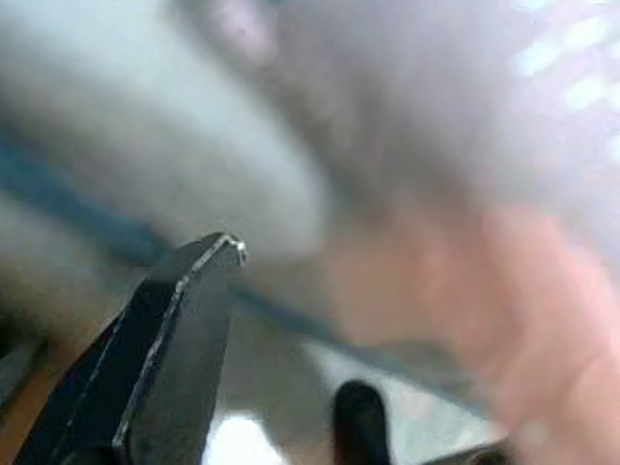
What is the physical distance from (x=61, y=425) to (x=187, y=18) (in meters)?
0.256

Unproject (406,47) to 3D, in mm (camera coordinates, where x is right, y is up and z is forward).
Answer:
(37, 71, 244)

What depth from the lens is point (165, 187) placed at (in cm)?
34.0

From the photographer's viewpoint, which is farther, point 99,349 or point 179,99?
point 179,99

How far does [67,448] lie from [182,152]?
25.4 centimetres

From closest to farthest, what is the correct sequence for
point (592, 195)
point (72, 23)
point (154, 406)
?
point (154, 406) → point (592, 195) → point (72, 23)

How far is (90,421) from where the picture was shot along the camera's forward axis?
0.073 metres

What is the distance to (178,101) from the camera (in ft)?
0.989

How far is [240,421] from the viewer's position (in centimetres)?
78.8

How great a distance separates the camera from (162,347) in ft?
0.269

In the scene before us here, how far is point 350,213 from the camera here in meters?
0.318

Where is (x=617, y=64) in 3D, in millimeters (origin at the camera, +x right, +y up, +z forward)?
(113, 62, 224)

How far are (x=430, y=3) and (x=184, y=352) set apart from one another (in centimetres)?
19.0

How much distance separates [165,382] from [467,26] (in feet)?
0.631

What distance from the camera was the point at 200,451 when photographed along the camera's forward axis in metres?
0.095

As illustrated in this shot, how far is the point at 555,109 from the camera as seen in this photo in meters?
0.224

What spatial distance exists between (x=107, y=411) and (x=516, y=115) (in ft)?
0.631

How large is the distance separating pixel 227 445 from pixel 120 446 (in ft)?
2.411

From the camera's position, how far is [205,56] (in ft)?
0.979

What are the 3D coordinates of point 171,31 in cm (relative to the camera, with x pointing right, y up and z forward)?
(-6.2, 9.2, 29.8)

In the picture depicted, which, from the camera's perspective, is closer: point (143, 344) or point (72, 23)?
point (143, 344)

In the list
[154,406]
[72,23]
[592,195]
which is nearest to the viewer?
[154,406]

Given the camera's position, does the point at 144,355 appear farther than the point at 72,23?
No
